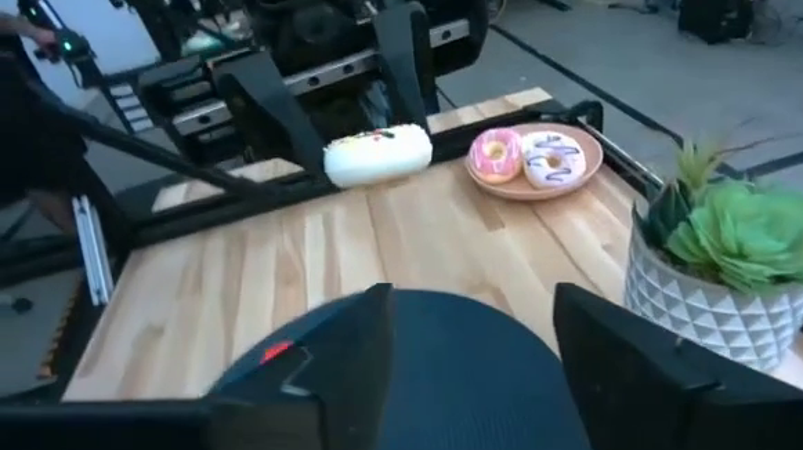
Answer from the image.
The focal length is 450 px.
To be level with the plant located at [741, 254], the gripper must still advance 7 in.
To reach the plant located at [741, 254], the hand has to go right.
